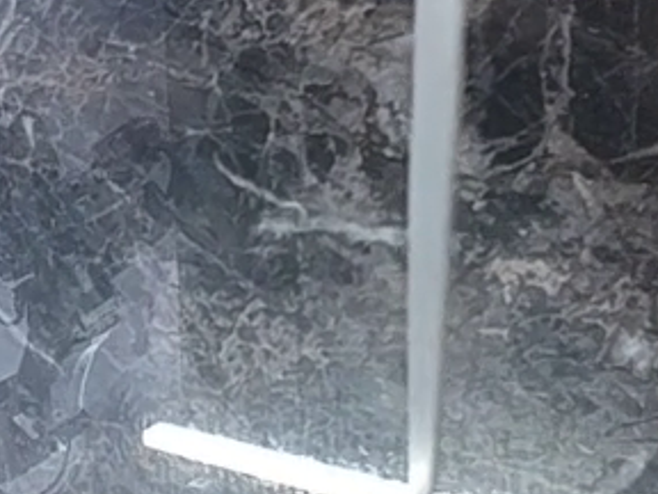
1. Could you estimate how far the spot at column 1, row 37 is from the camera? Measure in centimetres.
It's roughly 21.0 cm from the lens.
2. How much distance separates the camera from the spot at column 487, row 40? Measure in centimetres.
The depth is 13.9 cm.
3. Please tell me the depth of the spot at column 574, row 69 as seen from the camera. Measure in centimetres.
I'd say 13.2 cm.
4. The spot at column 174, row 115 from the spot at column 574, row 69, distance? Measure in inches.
roughly 3.7 in
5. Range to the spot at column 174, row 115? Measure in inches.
7.1 in from the camera.
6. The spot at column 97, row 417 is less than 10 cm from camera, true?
no
